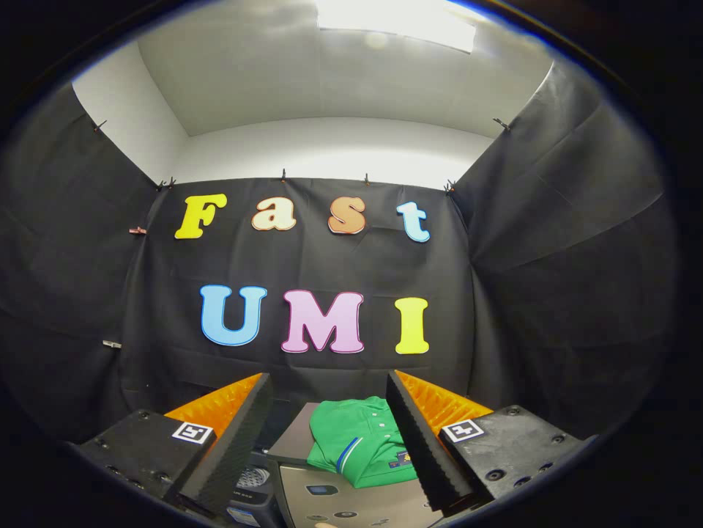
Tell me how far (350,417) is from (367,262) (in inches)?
35.06

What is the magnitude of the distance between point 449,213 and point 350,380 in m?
1.176

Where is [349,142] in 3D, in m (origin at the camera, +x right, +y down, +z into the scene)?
(0.006, -1.078, 1.640)

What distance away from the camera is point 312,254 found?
1.150 meters

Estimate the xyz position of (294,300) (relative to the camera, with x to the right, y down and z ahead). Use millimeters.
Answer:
(-252, 185, 1036)

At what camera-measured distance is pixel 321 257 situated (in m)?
1.154

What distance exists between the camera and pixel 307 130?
1.683 metres

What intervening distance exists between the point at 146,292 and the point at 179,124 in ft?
6.193

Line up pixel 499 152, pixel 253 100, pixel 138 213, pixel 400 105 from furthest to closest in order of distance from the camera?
pixel 400 105, pixel 253 100, pixel 138 213, pixel 499 152

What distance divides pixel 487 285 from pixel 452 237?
0.377m

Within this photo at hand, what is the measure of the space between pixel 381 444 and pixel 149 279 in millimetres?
1306

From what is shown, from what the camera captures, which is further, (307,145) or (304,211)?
(307,145)

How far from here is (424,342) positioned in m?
1.036

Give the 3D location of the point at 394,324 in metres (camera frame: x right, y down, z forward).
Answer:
(0.201, 0.316, 1.059)

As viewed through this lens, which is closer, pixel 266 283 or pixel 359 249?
pixel 266 283

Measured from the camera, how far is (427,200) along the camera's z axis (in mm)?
1385

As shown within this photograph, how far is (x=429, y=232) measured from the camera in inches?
50.60

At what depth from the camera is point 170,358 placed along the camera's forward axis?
0.788 metres

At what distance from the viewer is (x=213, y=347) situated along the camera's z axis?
86.7 centimetres

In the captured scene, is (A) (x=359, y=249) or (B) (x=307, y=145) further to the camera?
(B) (x=307, y=145)

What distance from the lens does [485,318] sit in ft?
3.344

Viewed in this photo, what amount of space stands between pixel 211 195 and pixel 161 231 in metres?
0.398

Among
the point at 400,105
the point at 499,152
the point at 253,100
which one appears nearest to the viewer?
the point at 499,152
